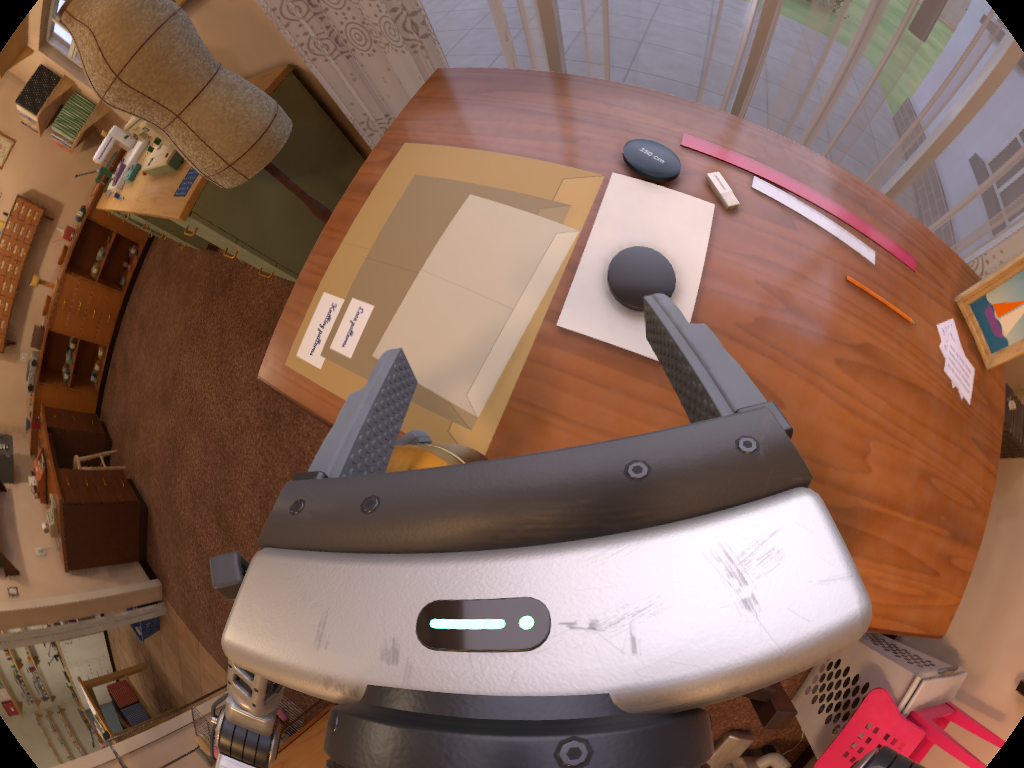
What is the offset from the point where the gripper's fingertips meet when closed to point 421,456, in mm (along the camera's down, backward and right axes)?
(69, -101, -69)

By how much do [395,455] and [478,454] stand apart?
0.055 meters

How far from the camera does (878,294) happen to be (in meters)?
0.343

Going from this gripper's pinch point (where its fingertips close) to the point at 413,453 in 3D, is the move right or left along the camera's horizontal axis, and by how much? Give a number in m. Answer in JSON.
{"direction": "left", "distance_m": 0.070}

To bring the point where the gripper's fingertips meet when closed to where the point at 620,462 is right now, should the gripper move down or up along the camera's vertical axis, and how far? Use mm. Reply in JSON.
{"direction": "down", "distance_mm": 31}

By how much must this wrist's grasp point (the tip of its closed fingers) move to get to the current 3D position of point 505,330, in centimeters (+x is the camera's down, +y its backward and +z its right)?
(-4.6, -28.8, -1.2)

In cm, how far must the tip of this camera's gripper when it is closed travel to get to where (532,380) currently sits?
27.5

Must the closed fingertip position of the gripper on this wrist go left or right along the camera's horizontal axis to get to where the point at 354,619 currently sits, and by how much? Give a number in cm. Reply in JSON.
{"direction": "left", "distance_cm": 2.9}

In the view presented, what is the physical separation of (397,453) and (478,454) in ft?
0.176

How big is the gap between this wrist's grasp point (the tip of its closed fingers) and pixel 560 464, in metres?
0.094

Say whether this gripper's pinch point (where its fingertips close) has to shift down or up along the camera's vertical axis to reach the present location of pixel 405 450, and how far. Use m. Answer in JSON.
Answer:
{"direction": "down", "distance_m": 0.058}

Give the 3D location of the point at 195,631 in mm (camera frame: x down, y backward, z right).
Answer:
(1635, -1376, -2091)

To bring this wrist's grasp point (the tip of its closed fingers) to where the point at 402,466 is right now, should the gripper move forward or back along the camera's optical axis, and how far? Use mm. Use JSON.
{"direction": "forward", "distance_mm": 89}

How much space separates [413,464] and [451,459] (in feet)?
0.258

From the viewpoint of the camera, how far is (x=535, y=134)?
1.585ft

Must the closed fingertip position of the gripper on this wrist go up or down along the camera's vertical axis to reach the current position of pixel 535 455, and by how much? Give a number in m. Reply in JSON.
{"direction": "down", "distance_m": 0.031}

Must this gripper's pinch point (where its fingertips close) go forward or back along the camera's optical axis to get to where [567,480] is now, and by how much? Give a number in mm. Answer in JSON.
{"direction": "back", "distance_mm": 91}

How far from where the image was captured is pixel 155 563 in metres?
1.524

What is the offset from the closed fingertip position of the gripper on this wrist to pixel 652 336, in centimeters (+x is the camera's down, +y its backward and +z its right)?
(0.0, 1.8, 5.0)

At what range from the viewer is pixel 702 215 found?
0.410 metres
